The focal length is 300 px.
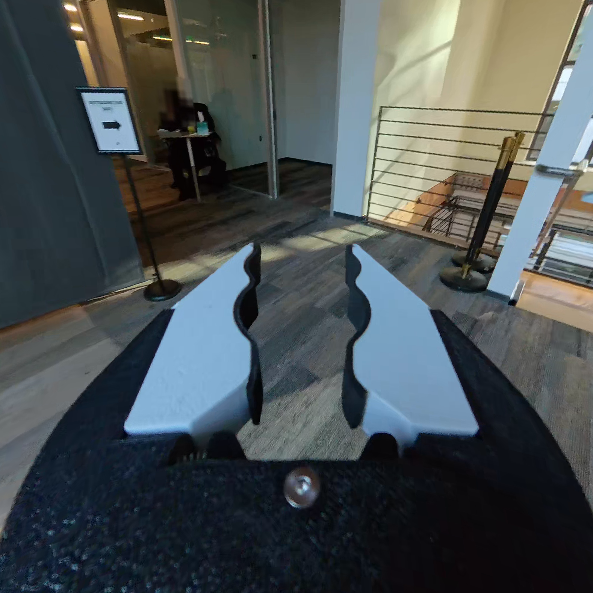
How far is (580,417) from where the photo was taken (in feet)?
4.388

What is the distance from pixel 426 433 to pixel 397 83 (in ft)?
11.491

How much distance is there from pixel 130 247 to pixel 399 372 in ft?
7.481

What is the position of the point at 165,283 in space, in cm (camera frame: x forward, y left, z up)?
(220.1, 93.6, 9.8)

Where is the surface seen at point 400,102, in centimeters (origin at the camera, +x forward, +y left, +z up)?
(291.8, -106.0, 197.1)

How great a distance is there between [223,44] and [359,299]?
17.758ft

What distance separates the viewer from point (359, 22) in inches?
91.32

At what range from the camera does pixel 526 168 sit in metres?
4.591

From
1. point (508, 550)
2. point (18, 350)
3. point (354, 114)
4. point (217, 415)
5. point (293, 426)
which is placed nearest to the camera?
point (508, 550)

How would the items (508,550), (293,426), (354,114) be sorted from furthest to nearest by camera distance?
(354,114) → (293,426) → (508,550)

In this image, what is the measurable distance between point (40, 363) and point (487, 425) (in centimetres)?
211.4

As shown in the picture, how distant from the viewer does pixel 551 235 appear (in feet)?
15.601

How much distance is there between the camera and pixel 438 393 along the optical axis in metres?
0.070

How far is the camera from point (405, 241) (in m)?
2.838

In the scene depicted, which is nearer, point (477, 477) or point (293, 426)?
point (477, 477)

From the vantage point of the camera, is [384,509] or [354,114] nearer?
[384,509]

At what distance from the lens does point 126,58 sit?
462.1 centimetres

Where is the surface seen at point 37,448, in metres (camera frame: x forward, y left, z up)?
(1.274, 1.029, -0.599)

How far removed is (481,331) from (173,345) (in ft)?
6.827

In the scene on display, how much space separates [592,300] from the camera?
14.564 ft

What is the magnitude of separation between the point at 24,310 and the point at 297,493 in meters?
2.378

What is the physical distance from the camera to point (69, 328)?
1.864 m

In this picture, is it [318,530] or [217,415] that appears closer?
[318,530]
